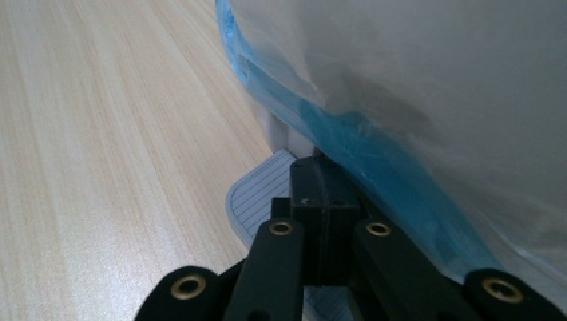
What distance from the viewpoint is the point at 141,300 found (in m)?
0.101

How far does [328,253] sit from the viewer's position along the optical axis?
0.075m

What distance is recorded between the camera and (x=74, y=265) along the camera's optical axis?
4.17 inches

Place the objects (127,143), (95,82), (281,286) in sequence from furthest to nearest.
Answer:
(95,82)
(127,143)
(281,286)

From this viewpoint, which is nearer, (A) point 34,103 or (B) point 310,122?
(B) point 310,122

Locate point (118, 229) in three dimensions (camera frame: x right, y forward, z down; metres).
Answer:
(-0.065, 0.114, 0.027)

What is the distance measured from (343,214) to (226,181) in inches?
2.72

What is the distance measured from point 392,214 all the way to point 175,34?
6.87 inches

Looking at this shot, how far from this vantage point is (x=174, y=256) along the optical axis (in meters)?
0.110

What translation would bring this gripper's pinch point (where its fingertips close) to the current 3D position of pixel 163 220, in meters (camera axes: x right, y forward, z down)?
(-0.057, 0.005, 0.018)

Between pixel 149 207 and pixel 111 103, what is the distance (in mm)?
67

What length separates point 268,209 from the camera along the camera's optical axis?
11.3 centimetres

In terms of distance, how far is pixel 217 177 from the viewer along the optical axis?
12.9 cm

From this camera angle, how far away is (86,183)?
0.407 feet

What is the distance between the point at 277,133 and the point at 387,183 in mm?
67

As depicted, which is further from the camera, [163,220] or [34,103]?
[34,103]

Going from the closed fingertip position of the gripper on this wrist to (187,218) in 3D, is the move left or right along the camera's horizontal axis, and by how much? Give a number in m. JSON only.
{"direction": "left", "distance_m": 0.047}

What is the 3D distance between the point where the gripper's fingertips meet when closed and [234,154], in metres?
0.040

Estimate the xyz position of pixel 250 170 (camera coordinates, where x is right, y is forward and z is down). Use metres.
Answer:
(-0.014, 0.122, 0.004)

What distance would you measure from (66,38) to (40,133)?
0.251 ft

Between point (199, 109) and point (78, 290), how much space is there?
0.092 metres

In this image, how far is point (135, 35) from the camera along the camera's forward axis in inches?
7.17

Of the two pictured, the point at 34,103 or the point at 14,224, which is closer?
the point at 14,224

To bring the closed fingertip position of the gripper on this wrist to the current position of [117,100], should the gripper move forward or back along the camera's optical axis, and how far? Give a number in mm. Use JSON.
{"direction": "forward", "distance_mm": 39}

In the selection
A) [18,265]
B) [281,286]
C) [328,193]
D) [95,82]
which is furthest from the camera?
[95,82]

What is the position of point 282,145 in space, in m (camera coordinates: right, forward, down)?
(0.000, 0.131, -0.007)

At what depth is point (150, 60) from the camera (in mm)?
170
